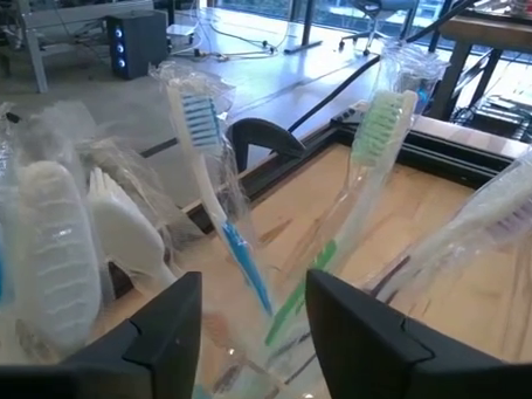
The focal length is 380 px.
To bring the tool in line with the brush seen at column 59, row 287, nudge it left.
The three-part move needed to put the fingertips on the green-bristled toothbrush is 2 inches to the right, 2 inches up and 2 inches forward.
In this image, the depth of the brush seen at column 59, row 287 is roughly 3 inches.
